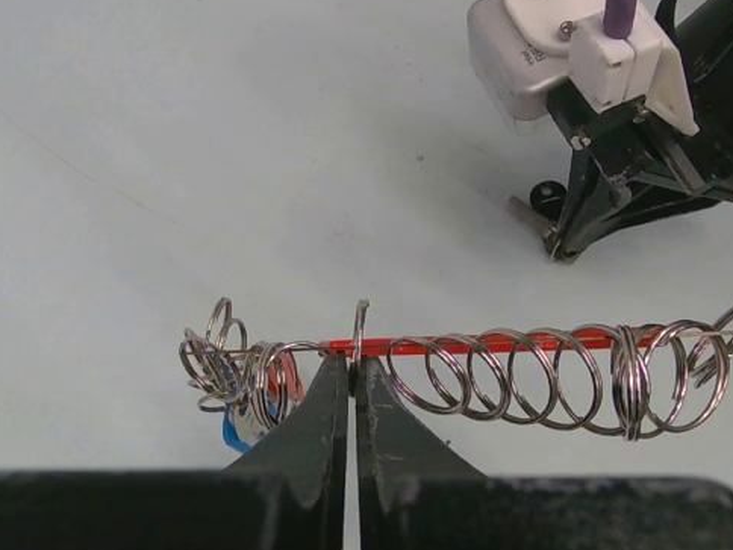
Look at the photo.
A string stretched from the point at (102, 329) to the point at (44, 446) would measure 75 millimetres.
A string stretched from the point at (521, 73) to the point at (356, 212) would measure 192 millimetres.
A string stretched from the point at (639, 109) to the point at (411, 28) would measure 237 millimetres.
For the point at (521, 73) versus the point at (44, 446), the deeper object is the point at (44, 446).
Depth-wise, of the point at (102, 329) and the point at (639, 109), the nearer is the point at (639, 109).
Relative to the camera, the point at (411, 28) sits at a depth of 408 millimetres.
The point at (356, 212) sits 366 millimetres from the camera.
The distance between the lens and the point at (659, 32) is 173 millimetres.
